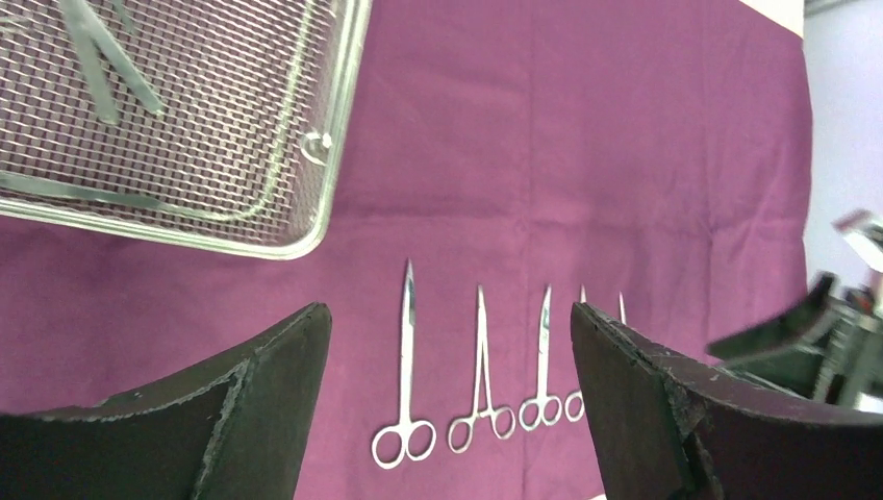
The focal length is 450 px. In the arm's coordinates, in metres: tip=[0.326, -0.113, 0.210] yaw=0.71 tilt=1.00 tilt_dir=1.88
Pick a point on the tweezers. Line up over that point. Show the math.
Tweezers: at (93, 39)
Where the gripper would land: (306, 283)
Error right in the image: about -0.120 m
Error up in the image: about 0.137 m
Image right, in the arm's axes = (cos(yaw), sin(yaw)) = (cos(0.71), sin(0.71)) = (0.758, 0.652)
Image up, in the arm's axes = (-sin(yaw), cos(yaw)) = (-0.652, 0.758)
Move = error right * image right + error up * image up = -0.120 * (0.758, 0.652) + 0.137 * (-0.652, 0.758) = (-0.180, 0.026) m
New position = tip + move = (0.326, -0.113) + (-0.180, 0.026) = (0.146, -0.087) m
Length of the move = sqrt((-0.180)^2 + 0.026^2) = 0.182 m
Lined up already (within 0.02 m)? 0.182 >= 0.02, so no
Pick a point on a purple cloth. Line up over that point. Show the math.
Purple cloth: at (578, 146)
Where the gripper would land: (306, 283)
Error right in the image: about 0.260 m
Error up in the image: about 0.129 m
Image right, in the arm's axes = (cos(yaw), sin(yaw)) = (cos(0.71), sin(0.71)) = (0.758, 0.652)
Image up, in the arm's axes = (-sin(yaw), cos(yaw)) = (-0.652, 0.758)
Move = error right * image right + error up * image up = 0.260 * (0.758, 0.652) + 0.129 * (-0.652, 0.758) = (0.113, 0.267) m
New position = tip + move = (0.326, -0.113) + (0.113, 0.267) = (0.439, 0.154) m
Length of the move = sqrt(0.113^2 + 0.267^2) = 0.290 m
Lined up already (within 0.02 m)? 0.290 >= 0.02, so no
